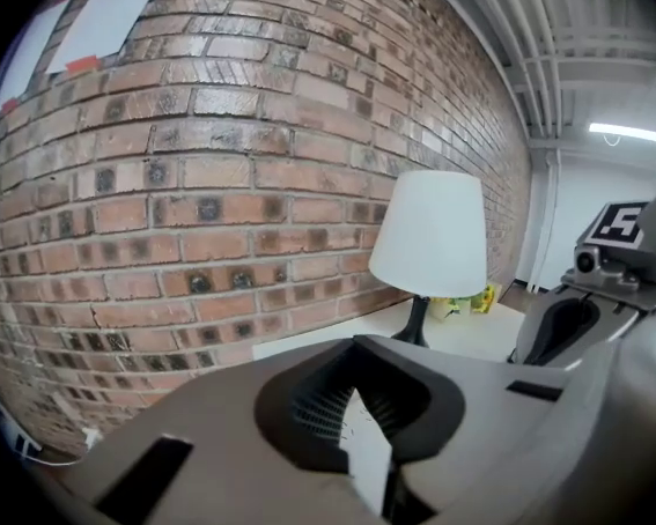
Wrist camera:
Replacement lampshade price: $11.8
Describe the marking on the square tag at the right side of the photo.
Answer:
A blocky black and white pattern
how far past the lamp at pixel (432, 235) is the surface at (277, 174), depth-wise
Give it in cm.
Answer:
8.3 cm
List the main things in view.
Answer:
Brick wall, table lamp, white tabletop, robot gripper parts, ceiling light, papers on the wall
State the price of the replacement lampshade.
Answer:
$11.8
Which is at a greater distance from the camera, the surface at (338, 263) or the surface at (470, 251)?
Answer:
the surface at (338, 263)
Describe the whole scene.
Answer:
A wide-angle view from a robot shows its grey and black gripper in the foreground, facing a reddish brick wall. A lamp with a white shade and dark base stands on a white surface, with something yellow and green behind it. On the right are another piece of robotic equipment, a white wall and a ceiling with pipes and a lit tube light.
